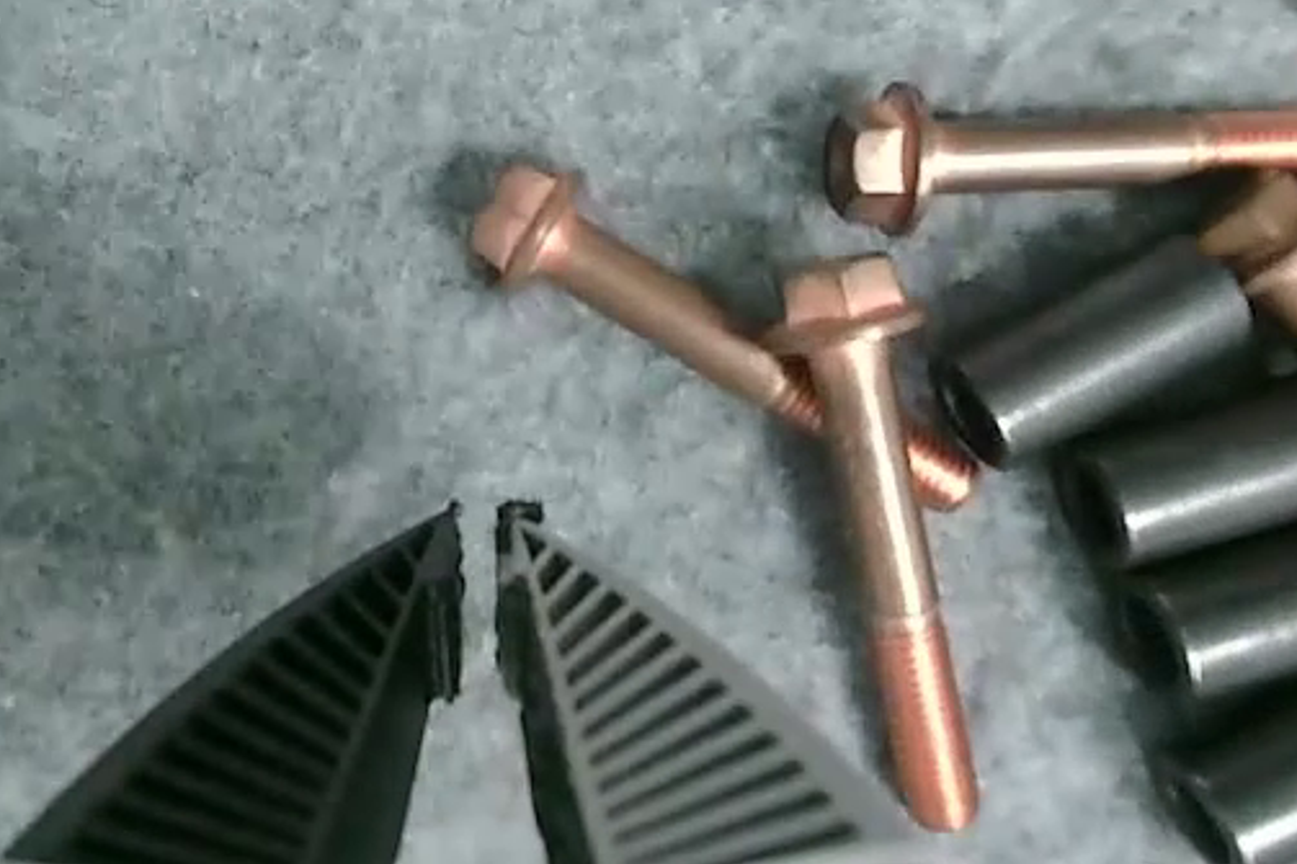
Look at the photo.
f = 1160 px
How wide is the dark sleeves, for grasping purposes?
1.5 centimetres.
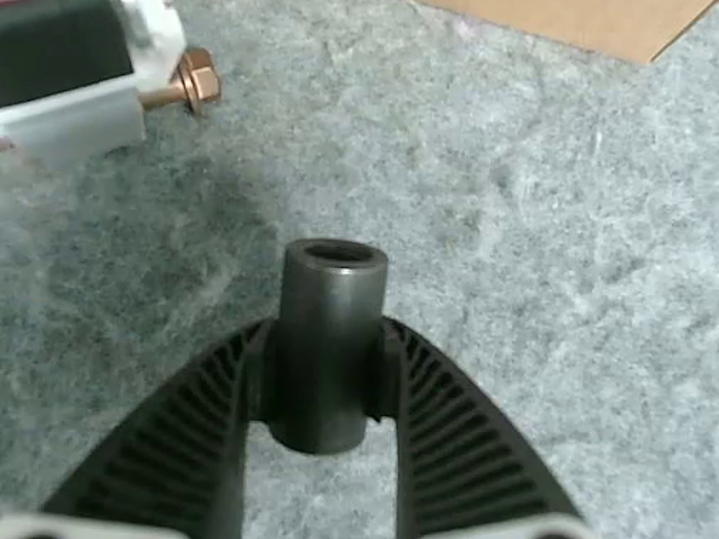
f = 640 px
How wide is the black sleeve, for grasping purposes?
[A] 1.0 centimetres
[B] 2.1 centimetres
B
